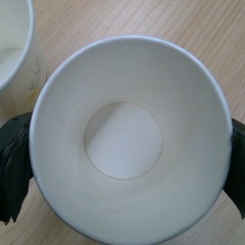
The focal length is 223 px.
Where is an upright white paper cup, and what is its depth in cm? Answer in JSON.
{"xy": [126, 138], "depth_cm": 13.6}
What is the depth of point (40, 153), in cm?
8.2
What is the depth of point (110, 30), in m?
0.171
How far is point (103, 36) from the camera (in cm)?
17.0
